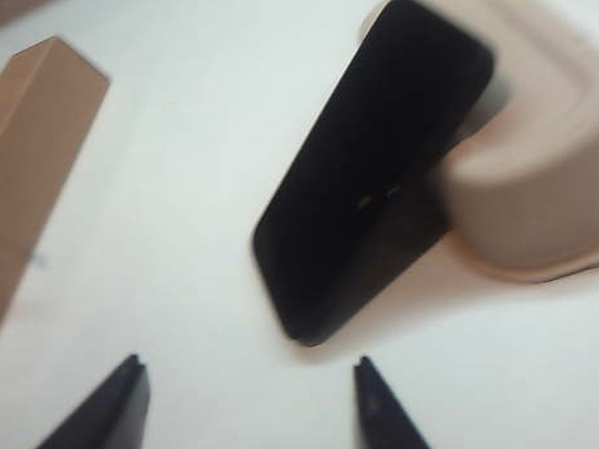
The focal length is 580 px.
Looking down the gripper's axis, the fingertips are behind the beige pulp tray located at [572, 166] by 12.9 centimetres.
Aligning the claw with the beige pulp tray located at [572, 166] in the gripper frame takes 10.8 centimetres right and 4.1 centimetres down.
